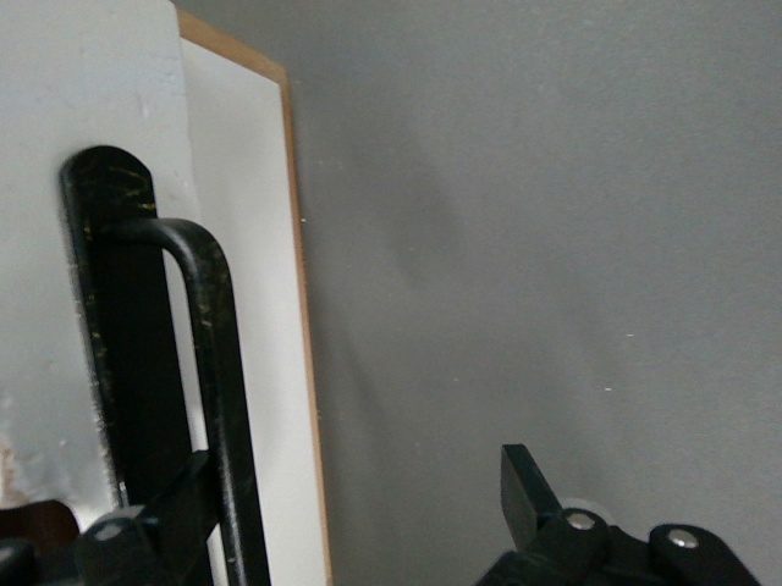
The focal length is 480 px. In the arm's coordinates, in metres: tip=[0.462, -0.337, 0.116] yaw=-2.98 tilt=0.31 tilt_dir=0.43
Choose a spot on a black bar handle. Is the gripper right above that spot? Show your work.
Black bar handle: pixel (208, 365)
Going straight down, the gripper lands at: (438, 368)
Error right in the image ≈ -0.026 m
Error up in the image ≈ 0.051 m
Image right, in the arm's axes = (cos(yaw), sin(yaw)) = (cos(-2.98), sin(-2.98)) = (-0.987, -0.161)
Image up, in the arm's axes = (-sin(yaw), cos(yaw)) = (0.161, -0.987)
Move = error right × image right + error up × image up = -0.026 × (-0.987, -0.161) + 0.051 × (0.161, -0.987) = (0.034, -0.046) m
Goal = tip + move = (0.462, -0.337) + (0.034, -0.046) = (0.496, -0.383) m
Length of the move = √(0.034² + (-0.046)²) = 0.057 m
Lined up (within 0.02 m)? 0.057 ≥ 0.02, so no
